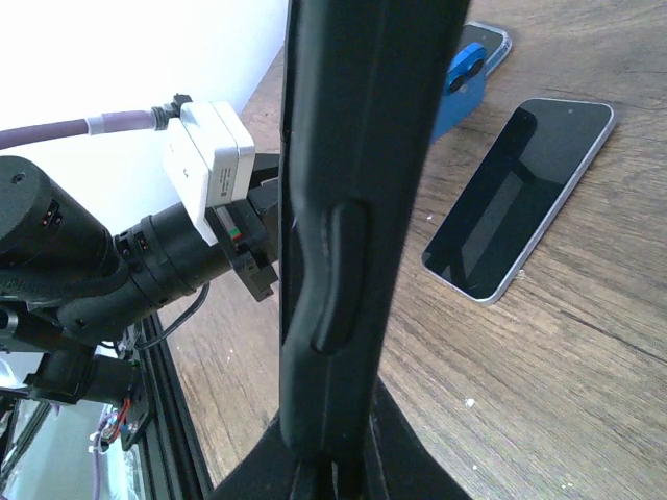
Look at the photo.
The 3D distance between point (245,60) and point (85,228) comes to 69 centimeters.
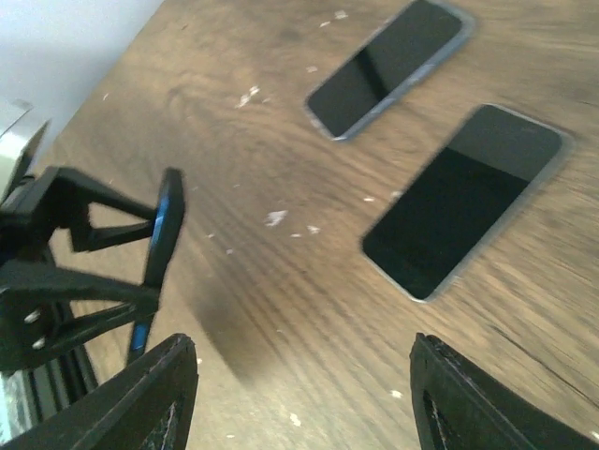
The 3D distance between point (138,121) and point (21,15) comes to 28 centimeters.
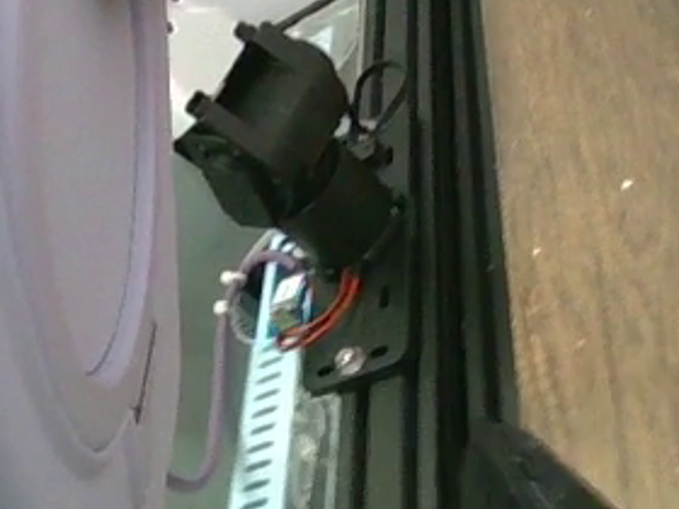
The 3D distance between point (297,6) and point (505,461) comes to 76 centimeters.
